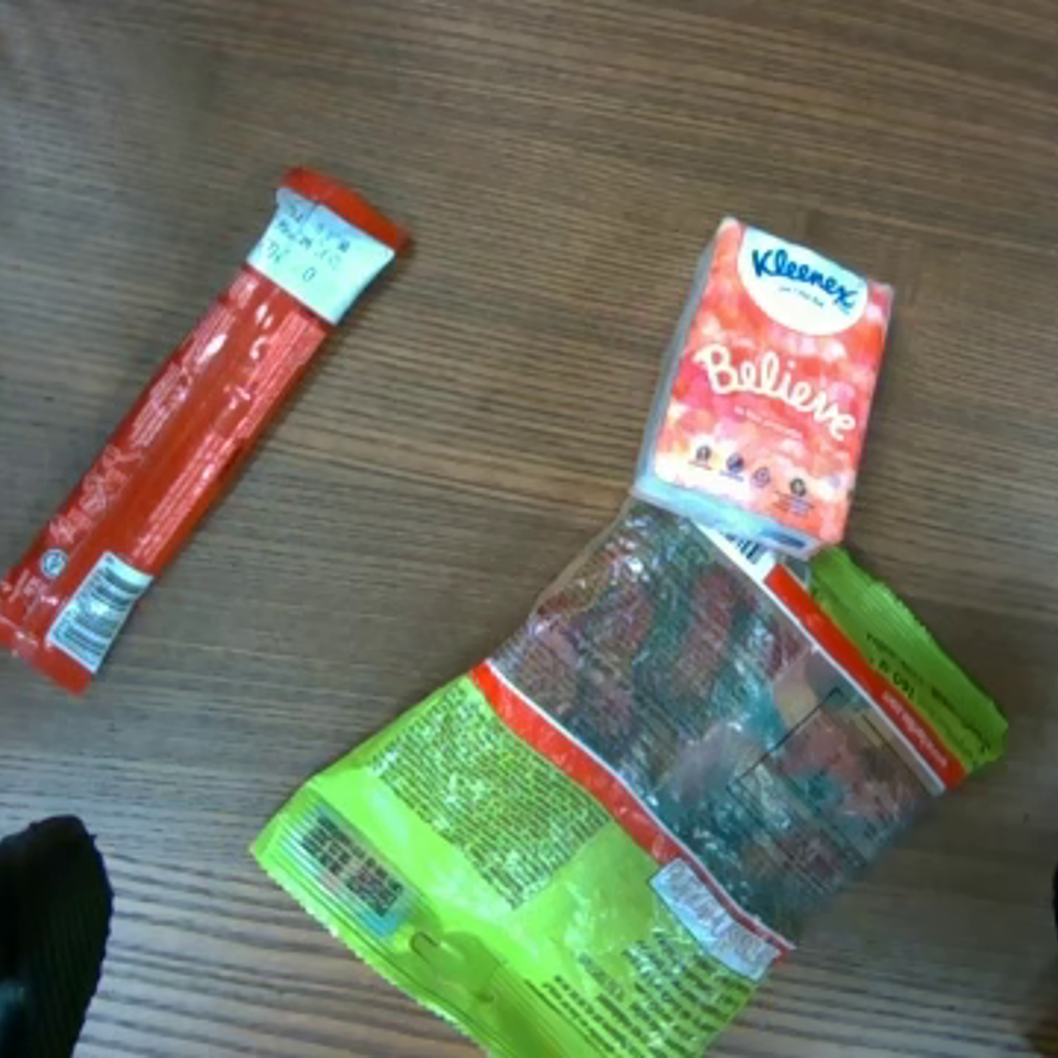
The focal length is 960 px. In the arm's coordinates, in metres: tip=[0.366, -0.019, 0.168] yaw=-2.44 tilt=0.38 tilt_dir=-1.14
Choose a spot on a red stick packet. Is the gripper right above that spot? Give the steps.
Red stick packet: at (60, 603)
Spot straight below the gripper: (518, 594)
Error right in the image ≈ -0.121 m
Error up in the image ≈ -0.001 m
Image right, in the arm's axes = (cos(yaw), sin(yaw)) = (cos(-2.44), sin(-2.44)) = (-0.764, -0.645)
Image up, in the arm's axes = (-sin(yaw), cos(yaw)) = (0.645, -0.764)
Move = error right × image right + error up × image up = -0.121 × (-0.764, -0.645) + (-0.001) × (0.645, -0.764) = (0.092, 0.079) m
Target = tip + move = (0.366, -0.019) + (0.092, 0.079) = (0.458, 0.060) m
Distance to move = √(0.092² + 0.079²) = 0.121 m
Lined up (within 0.02 m)? 0.121 ≥ 0.02, so no
